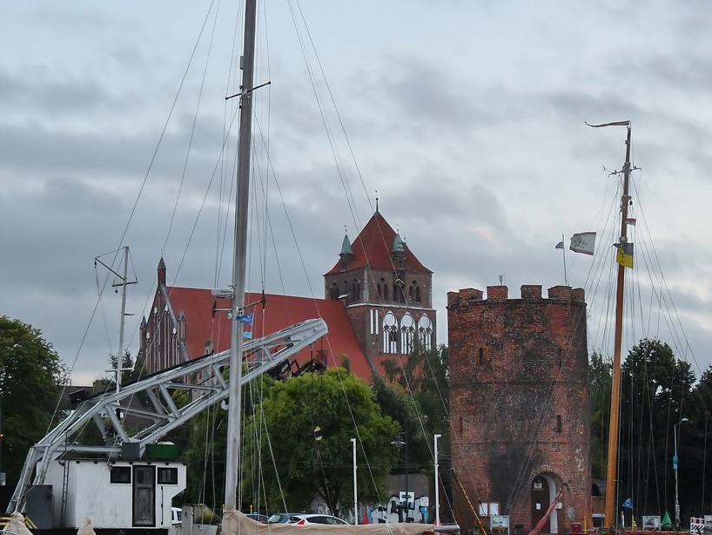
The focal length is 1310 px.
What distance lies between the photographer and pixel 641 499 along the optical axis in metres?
60.0

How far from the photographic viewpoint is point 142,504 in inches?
1236

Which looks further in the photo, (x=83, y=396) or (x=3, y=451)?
(x=3, y=451)

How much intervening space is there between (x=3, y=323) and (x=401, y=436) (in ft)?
64.2

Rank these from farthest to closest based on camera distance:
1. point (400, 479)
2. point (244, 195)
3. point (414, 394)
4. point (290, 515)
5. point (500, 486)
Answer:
point (414, 394) → point (400, 479) → point (500, 486) → point (290, 515) → point (244, 195)

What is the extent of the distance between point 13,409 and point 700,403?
3178 cm

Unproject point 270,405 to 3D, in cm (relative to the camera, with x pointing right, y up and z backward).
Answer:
(-353, -568, -5416)

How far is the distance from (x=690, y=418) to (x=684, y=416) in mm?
411

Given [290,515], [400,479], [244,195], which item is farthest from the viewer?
[400,479]

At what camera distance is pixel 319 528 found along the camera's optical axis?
3022cm

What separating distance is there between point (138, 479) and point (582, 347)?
85.2 ft

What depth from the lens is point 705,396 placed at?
201ft

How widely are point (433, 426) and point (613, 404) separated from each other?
3271 centimetres

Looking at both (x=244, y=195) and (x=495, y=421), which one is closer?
(x=244, y=195)

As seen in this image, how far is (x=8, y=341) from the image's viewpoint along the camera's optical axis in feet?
200

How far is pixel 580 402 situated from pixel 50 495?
26.6m

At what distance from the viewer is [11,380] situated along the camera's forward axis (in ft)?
200

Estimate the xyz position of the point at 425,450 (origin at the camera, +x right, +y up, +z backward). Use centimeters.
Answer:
(338, -895, -6398)

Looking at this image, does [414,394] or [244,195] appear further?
[414,394]

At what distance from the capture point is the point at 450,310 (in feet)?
179

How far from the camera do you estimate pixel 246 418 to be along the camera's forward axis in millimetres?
53187

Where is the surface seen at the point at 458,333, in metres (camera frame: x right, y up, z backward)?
(4.18, -2.69, -53.55)

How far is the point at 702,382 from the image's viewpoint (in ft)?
204
